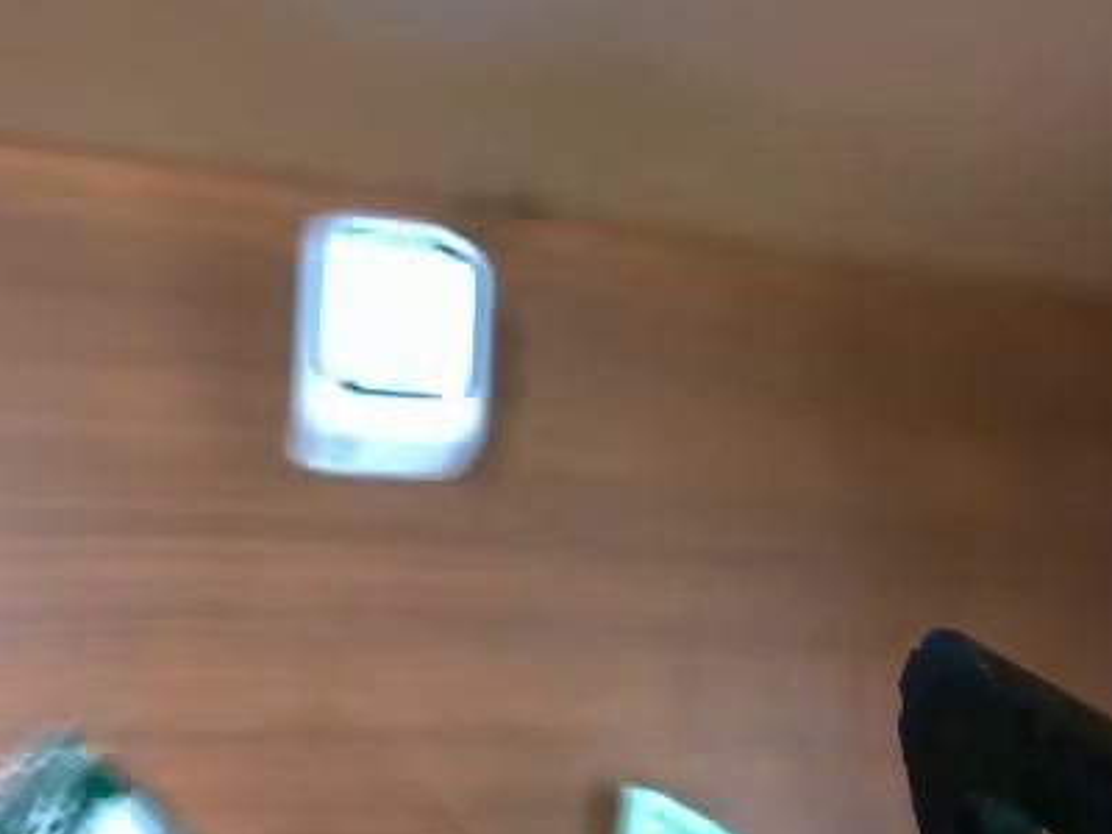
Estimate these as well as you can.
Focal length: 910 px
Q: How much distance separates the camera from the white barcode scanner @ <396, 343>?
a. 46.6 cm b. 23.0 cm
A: a
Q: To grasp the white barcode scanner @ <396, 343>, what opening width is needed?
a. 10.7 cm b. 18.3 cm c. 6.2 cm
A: a
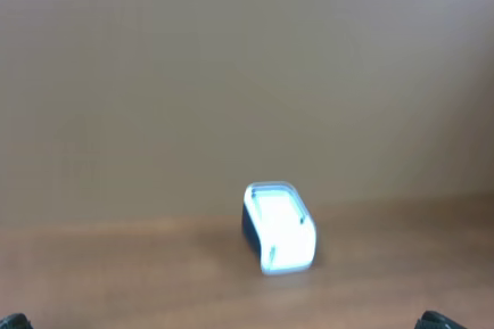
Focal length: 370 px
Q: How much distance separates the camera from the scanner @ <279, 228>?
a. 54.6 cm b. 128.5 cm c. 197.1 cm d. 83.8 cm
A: a
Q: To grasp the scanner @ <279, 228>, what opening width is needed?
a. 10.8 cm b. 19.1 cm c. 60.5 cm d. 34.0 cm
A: a
